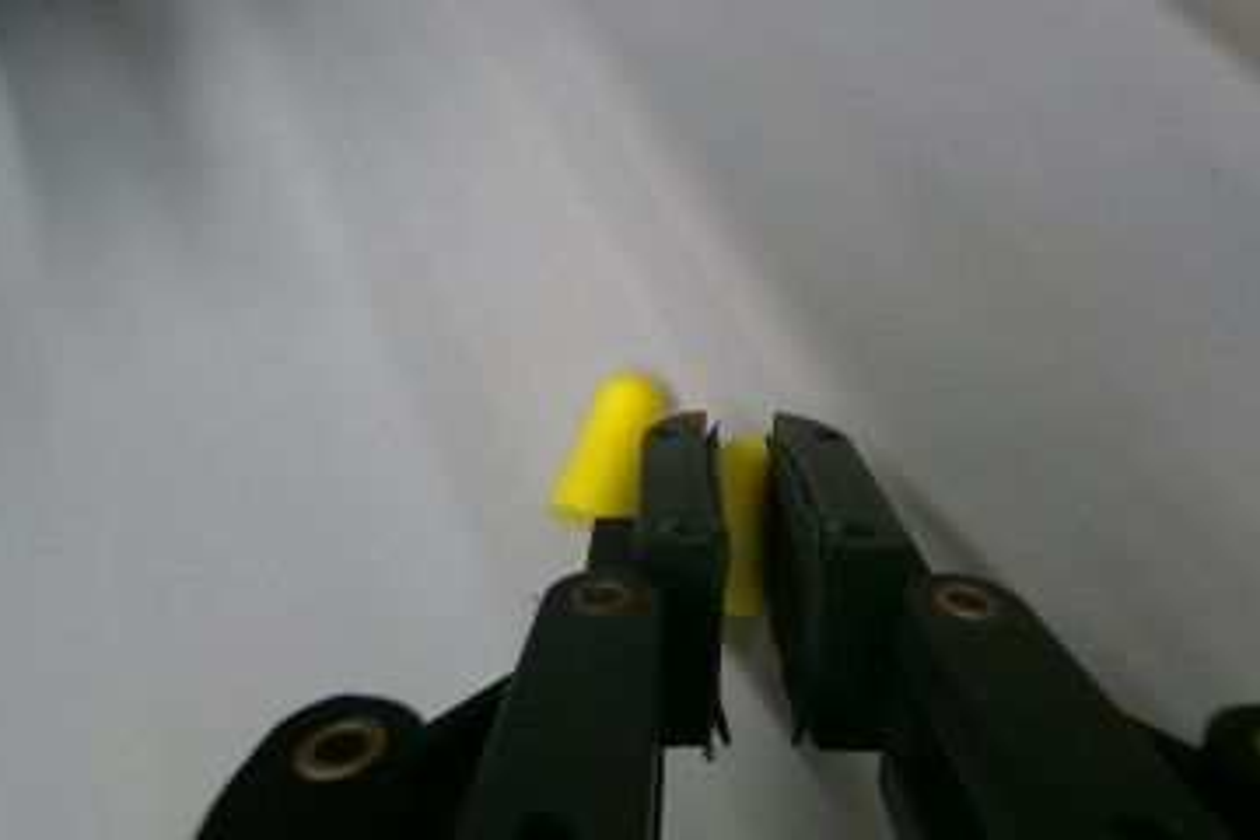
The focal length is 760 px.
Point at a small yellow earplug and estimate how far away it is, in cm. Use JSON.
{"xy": [596, 491], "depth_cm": 9.1}
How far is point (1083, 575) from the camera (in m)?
0.103
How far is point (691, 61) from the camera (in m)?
0.150
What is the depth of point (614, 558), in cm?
8.1
